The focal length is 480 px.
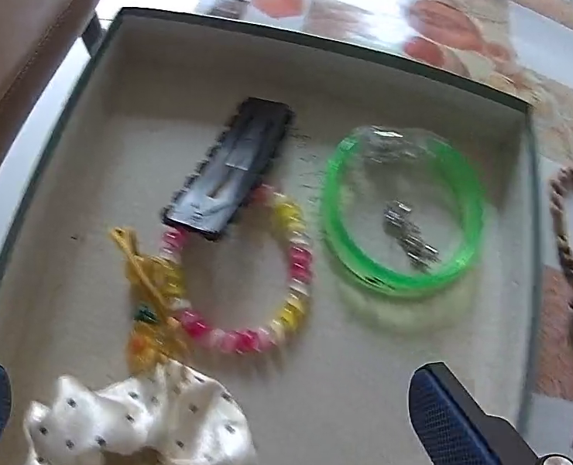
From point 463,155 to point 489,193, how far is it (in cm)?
2.3

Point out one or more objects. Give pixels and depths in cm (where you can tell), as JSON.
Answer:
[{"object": "black clip", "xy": [230, 180], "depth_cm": 19.6}, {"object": "translucent neon-green bangle", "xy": [404, 217]}]

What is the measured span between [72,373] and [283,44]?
0.175 m

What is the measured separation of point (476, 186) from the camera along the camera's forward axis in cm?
21.2

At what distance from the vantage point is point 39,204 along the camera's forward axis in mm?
176

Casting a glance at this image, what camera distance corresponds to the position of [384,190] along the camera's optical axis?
0.721ft

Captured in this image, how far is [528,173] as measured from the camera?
0.206m

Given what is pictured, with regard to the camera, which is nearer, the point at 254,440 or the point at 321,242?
the point at 254,440

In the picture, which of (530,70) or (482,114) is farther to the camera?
(530,70)

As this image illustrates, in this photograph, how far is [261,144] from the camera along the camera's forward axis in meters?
0.208

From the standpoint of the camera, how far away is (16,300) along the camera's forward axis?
168 millimetres

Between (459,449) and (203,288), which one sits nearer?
(459,449)

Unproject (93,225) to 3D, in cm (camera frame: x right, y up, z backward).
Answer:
(-8.5, 0.3, -20.0)

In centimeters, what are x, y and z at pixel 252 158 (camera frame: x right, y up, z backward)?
(-1.4, 3.2, -20.4)

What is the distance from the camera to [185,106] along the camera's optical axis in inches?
8.84

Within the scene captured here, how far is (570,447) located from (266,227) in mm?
189

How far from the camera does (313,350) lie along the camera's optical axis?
19.1 cm

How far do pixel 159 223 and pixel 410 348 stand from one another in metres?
0.122
